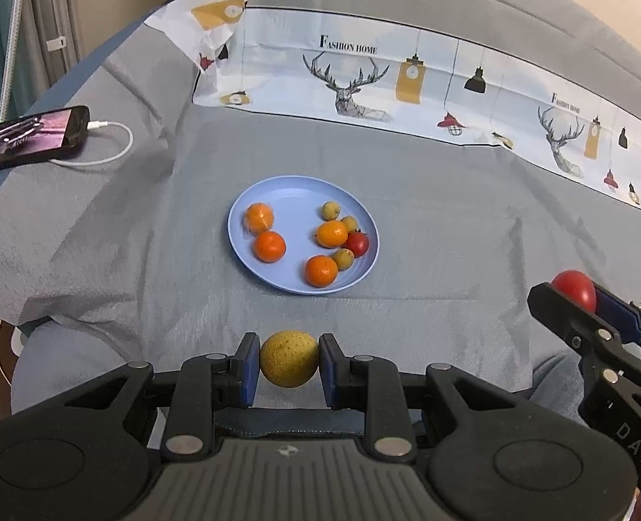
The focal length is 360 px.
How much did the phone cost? Can't tell from the photo
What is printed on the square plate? The plate is round and plain
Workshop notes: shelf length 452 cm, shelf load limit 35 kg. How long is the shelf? The shelf is 452 cm long, according to the notes.
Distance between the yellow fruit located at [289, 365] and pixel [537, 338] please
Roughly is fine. About 46 cm
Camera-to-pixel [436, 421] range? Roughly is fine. About 8 cm
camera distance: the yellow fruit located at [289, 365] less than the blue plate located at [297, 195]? Yes
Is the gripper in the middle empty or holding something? Holding something
